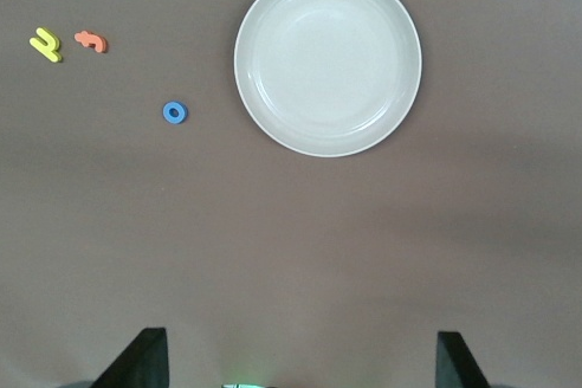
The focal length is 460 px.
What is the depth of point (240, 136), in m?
0.540
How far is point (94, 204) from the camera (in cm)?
57.4
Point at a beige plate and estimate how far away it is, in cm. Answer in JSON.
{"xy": [328, 60], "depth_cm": 50.3}
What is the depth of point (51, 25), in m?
0.500
